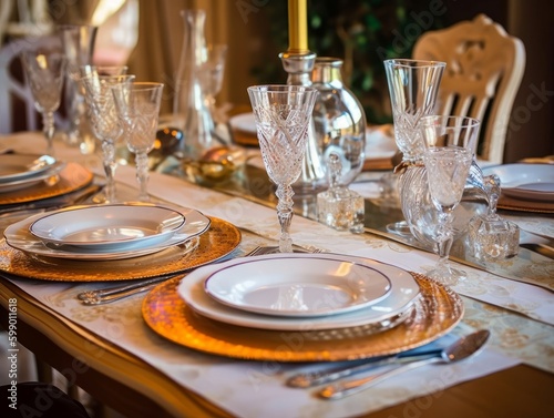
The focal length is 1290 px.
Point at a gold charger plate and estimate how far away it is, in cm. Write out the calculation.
Pixel: (306, 342)
Edge pixels: (153, 328), (461, 317)
Apparent span = sqrt((461 - 153)^2 + (328 - 317)^2) = 308 px
Physical span: about 31.5 cm
Depth = focal length * physical span / apparent span = 1290 * 31.5 / 308 = 131.9 cm
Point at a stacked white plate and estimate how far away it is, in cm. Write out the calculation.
Pixel: (301, 293)
Edge pixels: (180, 291), (419, 293)
Apparent span = sqrt((419 - 180)^2 + (293 - 291)^2) = 239 px
Physical span: about 26.2 cm
Depth = focal length * physical span / apparent span = 1290 * 26.2 / 239 = 141.4 cm
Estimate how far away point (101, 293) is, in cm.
150.6
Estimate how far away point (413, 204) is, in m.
1.71
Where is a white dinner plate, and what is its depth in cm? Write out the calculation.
Pixel: (279, 323)
Edge pixels: (184, 298), (419, 294)
Apparent span = sqrt((419 - 184)^2 + (298 - 294)^2) = 235 px
Physical span: about 24.6 cm
Depth = focal length * physical span / apparent span = 1290 * 24.6 / 235 = 135.0 cm
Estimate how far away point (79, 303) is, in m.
1.49
